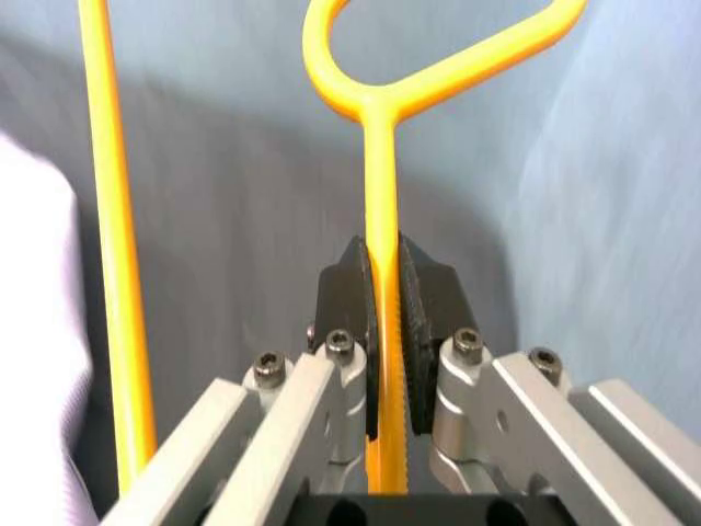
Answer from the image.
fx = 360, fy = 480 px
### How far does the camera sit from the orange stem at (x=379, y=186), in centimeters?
12.5 centimeters.

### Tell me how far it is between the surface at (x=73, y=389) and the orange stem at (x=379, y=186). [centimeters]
19.8 centimeters.

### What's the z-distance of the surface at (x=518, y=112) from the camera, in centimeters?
33.5 centimeters.

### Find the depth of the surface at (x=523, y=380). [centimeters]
7.1 centimeters.

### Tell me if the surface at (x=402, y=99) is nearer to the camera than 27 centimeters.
Yes.

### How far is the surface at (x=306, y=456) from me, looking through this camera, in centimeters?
6.5 centimeters.

